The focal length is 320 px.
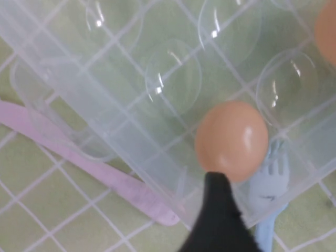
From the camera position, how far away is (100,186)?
0.25m

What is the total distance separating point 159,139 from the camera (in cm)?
23.4

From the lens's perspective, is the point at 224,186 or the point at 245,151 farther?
the point at 245,151

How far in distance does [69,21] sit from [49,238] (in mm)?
177

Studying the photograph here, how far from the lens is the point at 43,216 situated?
0.27 m

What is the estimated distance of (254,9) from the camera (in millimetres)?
203

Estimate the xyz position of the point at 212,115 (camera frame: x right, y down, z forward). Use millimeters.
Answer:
(25, -9, 190)

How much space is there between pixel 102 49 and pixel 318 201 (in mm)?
185

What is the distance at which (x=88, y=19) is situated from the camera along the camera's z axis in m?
0.22

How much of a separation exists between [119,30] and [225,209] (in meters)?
0.17

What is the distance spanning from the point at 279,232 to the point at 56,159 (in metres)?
0.18

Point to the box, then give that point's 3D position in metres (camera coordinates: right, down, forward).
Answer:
(131, 79), at (-0.027, -0.035, 0.228)

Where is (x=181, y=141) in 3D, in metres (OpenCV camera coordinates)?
(0.009, 0.009, 0.231)

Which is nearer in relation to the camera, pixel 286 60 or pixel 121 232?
pixel 286 60

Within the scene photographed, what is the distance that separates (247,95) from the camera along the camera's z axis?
21.6cm

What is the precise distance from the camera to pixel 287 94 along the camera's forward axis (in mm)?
212

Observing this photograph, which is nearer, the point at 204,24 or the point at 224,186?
the point at 224,186

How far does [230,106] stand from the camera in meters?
0.18
